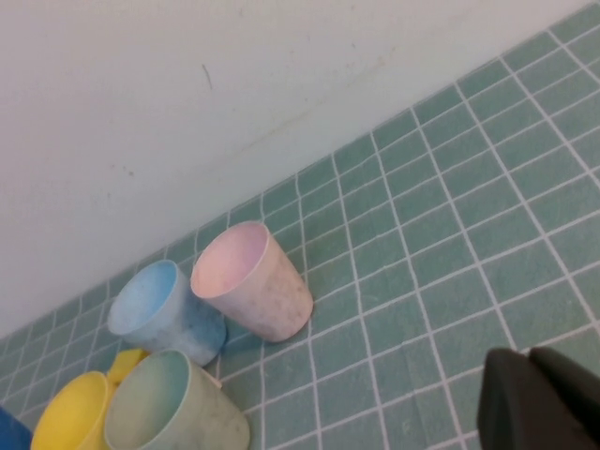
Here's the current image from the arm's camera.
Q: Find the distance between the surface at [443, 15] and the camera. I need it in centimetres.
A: 52.0cm
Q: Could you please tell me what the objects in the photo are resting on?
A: A grey-green tiled surface
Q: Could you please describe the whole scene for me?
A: Several pastel cups are grouped towards the lower left on a grey-green tiled surface with pale grout lines. A plain, light-coloured wall rises behind them, and the view is tilted. A dark part, probably of the gripper, shows in the lower right corner.
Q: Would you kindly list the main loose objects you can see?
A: Pink, light blue, pale green and yellow cups
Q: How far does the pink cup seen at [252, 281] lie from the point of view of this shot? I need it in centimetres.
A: 41.0cm
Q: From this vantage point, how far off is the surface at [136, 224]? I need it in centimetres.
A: 66.3cm
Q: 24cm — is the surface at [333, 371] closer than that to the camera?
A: nope
